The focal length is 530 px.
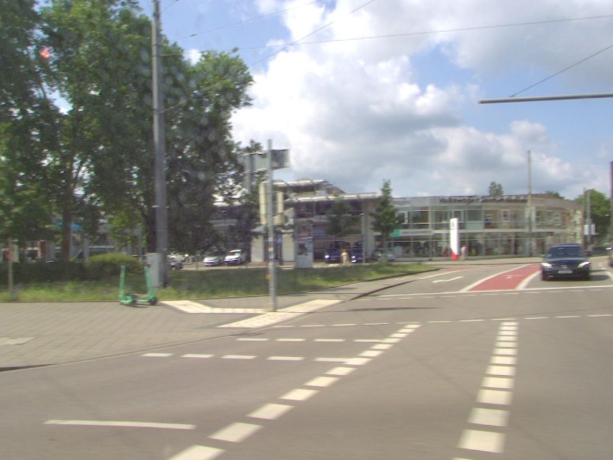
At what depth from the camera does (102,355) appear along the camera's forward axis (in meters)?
8.43

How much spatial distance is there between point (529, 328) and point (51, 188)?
97.8ft

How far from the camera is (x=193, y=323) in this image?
1230 cm

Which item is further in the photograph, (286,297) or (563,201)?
(563,201)

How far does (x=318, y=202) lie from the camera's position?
63.2 metres

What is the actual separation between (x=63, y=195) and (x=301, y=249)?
16959 mm

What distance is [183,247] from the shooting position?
130ft

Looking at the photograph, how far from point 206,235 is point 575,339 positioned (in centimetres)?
3455

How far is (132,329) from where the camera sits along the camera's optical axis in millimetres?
11318

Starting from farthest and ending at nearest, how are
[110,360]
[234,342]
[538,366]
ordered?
[234,342], [110,360], [538,366]

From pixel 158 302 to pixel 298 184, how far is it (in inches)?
2200

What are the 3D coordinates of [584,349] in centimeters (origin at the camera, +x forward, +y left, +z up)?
(855, -419, -176)

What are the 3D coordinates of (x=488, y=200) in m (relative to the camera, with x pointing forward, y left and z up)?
(66.56, -21.46, 3.33)

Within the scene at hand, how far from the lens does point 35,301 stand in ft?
52.2

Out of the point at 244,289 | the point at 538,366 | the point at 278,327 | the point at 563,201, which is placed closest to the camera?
the point at 538,366

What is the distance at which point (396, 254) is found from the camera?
6556cm

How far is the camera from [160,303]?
52.9 feet

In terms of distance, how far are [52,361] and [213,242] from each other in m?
34.1

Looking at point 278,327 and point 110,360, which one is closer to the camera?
point 110,360

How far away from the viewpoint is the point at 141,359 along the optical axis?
8210 mm

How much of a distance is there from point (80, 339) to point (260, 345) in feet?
12.2

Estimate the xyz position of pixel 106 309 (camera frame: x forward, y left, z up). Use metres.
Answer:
(14.67, 5.72, -2.18)

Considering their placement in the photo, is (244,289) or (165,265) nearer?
(165,265)
